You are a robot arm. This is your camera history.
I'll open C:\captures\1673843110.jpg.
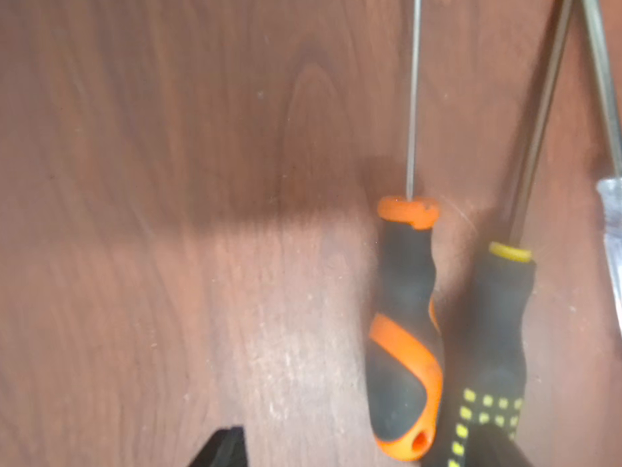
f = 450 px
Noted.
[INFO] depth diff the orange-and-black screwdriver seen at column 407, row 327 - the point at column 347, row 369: -3 cm.
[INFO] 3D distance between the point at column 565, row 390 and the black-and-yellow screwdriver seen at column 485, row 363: 5 cm.
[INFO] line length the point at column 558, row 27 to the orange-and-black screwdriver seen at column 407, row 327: 11 cm.
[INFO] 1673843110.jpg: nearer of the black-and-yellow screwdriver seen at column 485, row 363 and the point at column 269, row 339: The black-and-yellow screwdriver seen at column 485, row 363.
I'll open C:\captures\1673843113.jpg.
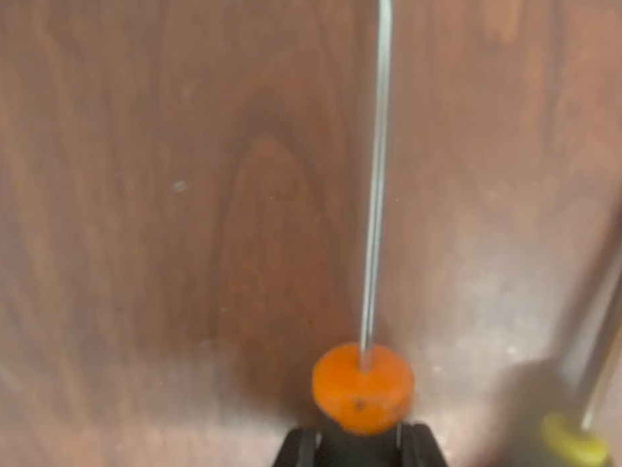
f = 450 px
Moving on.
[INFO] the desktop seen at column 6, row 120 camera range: 9 cm.
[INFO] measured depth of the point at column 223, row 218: 9 cm.
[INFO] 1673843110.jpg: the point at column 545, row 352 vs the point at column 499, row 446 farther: The point at column 545, row 352.
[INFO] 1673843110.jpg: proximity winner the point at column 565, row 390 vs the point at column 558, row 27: The point at column 558, row 27.
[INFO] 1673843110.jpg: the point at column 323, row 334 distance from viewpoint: 17 cm.
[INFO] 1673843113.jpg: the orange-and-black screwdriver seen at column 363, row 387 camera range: 9 cm.
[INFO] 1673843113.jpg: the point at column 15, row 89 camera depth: 9 cm.
